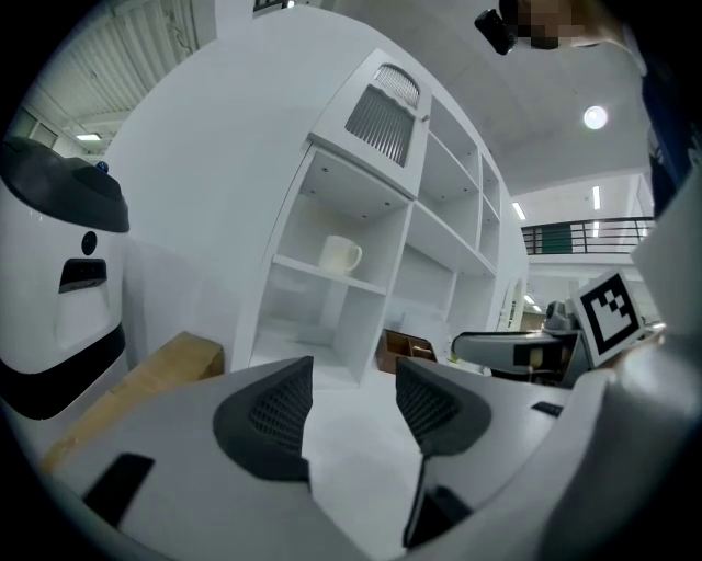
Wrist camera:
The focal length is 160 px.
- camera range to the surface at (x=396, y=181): 353 mm
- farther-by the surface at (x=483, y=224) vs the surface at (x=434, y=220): 347 mm
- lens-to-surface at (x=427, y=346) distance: 587 mm
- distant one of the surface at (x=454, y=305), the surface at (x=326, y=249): The surface at (x=454, y=305)
